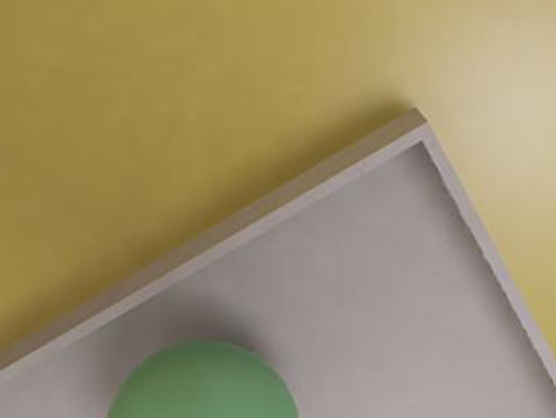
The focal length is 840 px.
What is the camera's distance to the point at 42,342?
0.703 feet

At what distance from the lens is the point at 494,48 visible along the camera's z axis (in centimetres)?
21.2

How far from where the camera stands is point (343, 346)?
0.230 meters

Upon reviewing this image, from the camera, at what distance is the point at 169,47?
0.214 meters

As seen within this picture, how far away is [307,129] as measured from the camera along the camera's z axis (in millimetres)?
218

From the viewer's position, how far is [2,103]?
0.720ft

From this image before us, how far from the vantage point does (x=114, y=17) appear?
21.3 cm

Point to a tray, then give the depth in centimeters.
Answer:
(360, 374), 23.2 centimeters
